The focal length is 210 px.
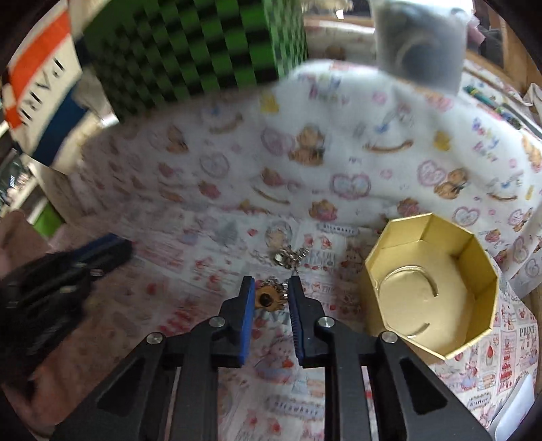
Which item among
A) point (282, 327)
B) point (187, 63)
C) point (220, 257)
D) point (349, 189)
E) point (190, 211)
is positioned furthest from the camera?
point (190, 211)

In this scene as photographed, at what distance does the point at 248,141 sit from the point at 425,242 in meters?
0.197

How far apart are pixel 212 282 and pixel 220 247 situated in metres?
0.039

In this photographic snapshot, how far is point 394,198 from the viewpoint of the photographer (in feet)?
0.529

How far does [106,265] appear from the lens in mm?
105

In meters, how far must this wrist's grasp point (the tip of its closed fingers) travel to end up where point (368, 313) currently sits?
0.075

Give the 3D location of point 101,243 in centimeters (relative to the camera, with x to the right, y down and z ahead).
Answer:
(-13.5, 1.1, 12.4)

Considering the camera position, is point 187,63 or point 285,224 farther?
point 285,224

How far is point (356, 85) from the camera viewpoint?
10.3 centimetres

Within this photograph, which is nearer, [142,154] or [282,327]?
[282,327]

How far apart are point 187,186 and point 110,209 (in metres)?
0.230

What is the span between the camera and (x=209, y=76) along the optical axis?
105 mm

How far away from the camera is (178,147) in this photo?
18.9 centimetres

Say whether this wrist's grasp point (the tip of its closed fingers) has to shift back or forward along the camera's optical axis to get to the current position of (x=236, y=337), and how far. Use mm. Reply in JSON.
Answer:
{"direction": "back", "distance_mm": 57}

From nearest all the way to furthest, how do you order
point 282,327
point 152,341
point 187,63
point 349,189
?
point 152,341 < point 187,63 < point 282,327 < point 349,189

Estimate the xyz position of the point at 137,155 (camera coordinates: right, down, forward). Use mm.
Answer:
(-171, -93, 213)

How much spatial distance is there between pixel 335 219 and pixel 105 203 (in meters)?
0.441

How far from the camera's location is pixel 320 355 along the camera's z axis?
66 mm

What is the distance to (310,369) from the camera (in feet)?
0.402

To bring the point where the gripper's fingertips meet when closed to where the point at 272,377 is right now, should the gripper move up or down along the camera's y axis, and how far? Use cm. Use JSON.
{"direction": "down", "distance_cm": 7.1}

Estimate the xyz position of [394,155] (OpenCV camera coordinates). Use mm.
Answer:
(94, -56, 132)

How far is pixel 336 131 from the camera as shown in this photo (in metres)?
0.135

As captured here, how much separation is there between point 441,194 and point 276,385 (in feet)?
0.677

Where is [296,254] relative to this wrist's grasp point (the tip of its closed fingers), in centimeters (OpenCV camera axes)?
(2.2, -1.3, 6.2)

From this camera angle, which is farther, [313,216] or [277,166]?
[313,216]

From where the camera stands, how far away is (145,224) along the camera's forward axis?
0.249 meters

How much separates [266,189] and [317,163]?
0.064 metres
